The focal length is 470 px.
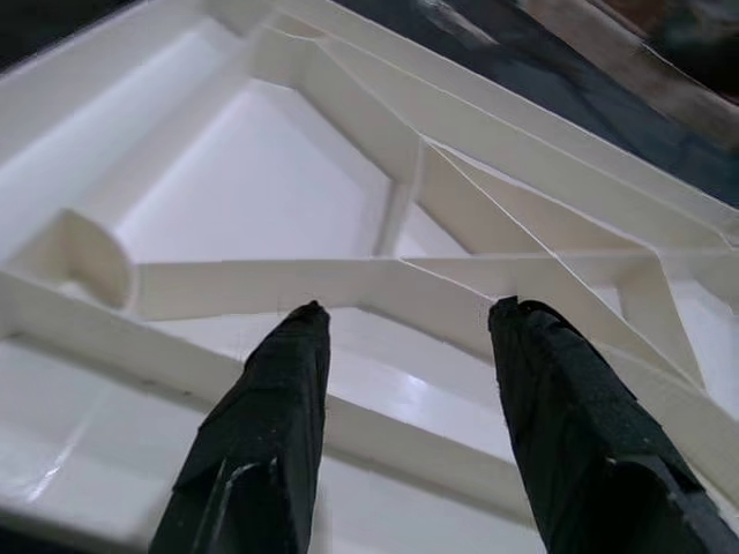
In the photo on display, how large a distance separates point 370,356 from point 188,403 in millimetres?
60

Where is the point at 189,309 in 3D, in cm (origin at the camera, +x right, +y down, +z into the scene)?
(-5.5, 1.2, 14.2)

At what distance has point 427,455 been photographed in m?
0.136

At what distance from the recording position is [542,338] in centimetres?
7.9

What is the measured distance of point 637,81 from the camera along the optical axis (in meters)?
0.906

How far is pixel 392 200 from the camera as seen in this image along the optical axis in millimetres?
218

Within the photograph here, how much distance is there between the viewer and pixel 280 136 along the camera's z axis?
21.5 centimetres

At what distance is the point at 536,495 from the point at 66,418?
11.2 cm

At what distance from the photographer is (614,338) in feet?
0.656

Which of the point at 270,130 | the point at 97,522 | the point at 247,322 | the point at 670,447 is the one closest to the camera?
the point at 670,447

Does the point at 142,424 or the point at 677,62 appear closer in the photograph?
the point at 142,424

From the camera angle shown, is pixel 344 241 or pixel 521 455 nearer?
pixel 521 455

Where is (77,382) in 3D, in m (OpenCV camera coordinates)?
(-0.077, 0.029, 0.122)

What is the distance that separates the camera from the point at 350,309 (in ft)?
0.563

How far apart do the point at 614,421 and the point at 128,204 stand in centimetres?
15.3

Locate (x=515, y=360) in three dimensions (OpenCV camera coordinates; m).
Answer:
(0.028, 0.017, 0.087)

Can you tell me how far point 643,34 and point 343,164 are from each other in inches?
37.91

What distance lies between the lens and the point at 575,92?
508 millimetres

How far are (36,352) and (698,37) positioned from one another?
113.1 cm

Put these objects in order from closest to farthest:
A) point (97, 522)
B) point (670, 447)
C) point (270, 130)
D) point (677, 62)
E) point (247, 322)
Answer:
point (670, 447) → point (97, 522) → point (247, 322) → point (270, 130) → point (677, 62)

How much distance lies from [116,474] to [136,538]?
1.6 cm

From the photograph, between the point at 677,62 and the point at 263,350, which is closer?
the point at 263,350

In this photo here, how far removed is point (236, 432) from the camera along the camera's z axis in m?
0.063
